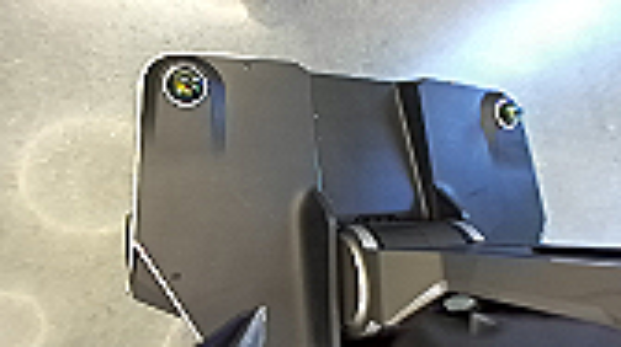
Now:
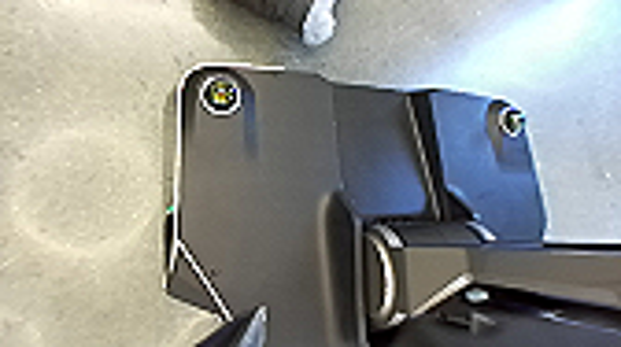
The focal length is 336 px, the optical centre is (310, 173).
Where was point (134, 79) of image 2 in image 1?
[109, 69]
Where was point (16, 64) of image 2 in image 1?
out of view
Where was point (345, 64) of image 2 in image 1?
[335, 54]
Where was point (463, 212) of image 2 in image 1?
[452, 211]
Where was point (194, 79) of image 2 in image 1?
[157, 68]
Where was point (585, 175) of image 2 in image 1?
[587, 171]
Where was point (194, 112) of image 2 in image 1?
[156, 104]
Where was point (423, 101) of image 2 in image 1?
[411, 92]
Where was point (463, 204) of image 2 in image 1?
[453, 203]
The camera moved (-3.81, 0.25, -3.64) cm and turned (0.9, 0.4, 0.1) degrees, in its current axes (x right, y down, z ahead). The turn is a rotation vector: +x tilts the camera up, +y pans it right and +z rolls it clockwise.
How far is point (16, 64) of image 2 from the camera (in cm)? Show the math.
In image 1: out of view, so can't triangulate
Depth ≈ 65.4 cm
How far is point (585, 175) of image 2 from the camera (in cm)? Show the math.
In image 1: (587, 171)
Lens distortion: small
With the camera's turn undone = (587, 171) rotated by (-0.9, -0.4, -0.1) degrees = (583, 176)
Parallax in x = 583 − 585 = -2 px, too small to triangulate
Depth ≈ 120.7 cm
